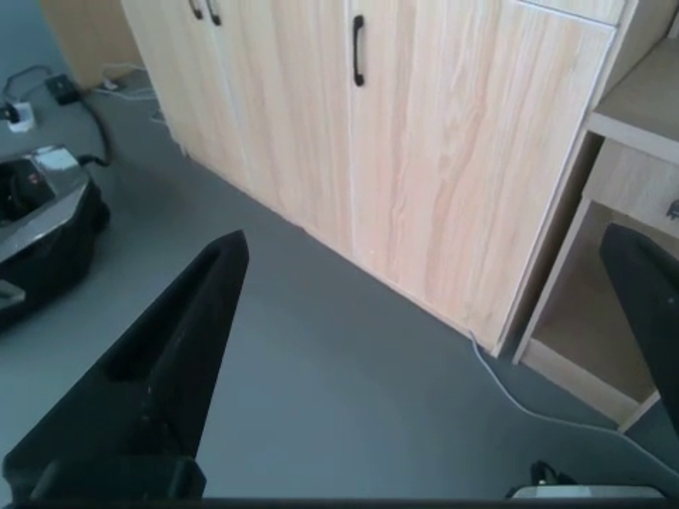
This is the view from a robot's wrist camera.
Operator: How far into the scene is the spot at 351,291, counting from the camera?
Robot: I'd estimate 1.147 m.
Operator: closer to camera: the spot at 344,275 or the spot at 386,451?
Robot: Looks like the spot at 386,451.
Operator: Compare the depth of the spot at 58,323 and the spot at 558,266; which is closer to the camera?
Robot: The spot at 558,266 sits closer.
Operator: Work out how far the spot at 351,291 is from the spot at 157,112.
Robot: Estimated: 0.950 m.
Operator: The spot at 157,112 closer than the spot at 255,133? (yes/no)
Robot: No
